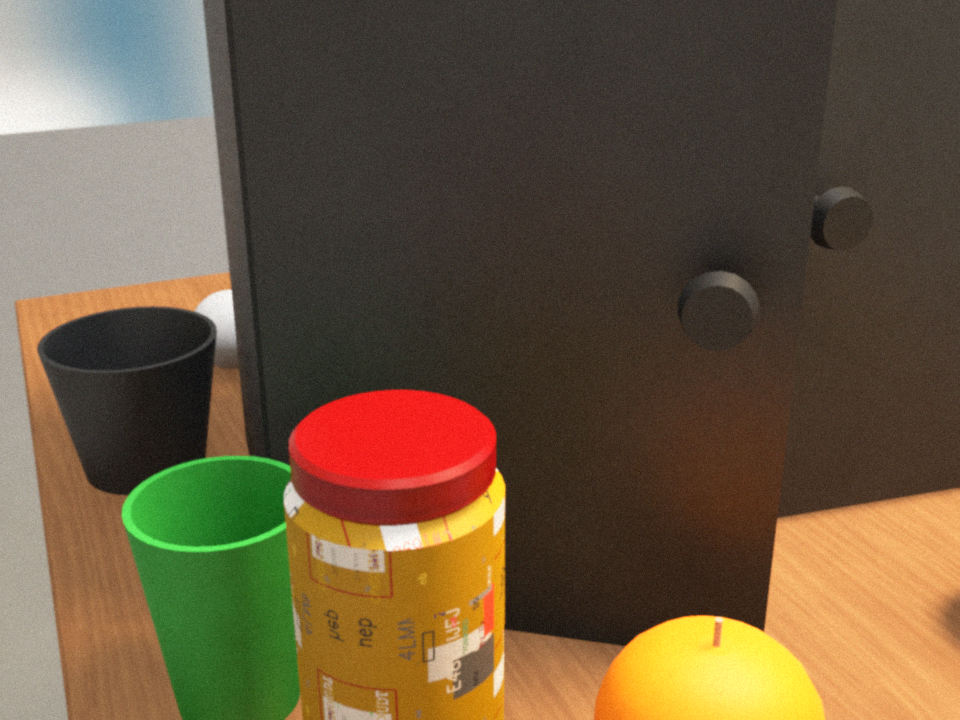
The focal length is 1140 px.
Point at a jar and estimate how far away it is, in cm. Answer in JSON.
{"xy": [397, 559], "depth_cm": 32.1}
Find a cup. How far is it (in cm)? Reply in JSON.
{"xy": [220, 588], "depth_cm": 40.1}
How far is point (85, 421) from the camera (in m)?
0.583
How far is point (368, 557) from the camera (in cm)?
32.1
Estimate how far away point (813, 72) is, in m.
0.377
